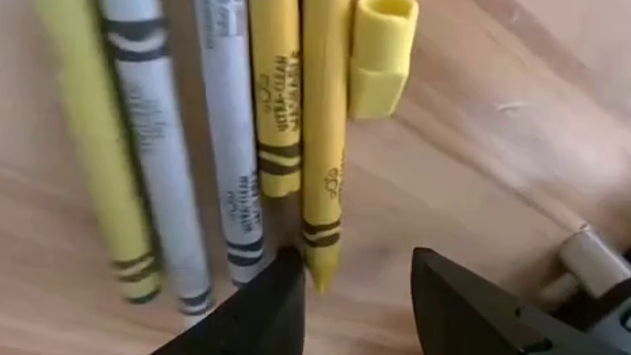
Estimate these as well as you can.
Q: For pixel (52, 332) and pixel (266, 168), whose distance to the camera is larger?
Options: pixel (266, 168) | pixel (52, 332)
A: pixel (52, 332)
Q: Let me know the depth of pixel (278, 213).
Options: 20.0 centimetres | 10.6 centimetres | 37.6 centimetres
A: 10.6 centimetres
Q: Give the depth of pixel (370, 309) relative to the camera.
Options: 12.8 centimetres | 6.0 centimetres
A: 12.8 centimetres
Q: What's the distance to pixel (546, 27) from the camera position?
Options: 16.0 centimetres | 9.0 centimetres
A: 9.0 centimetres
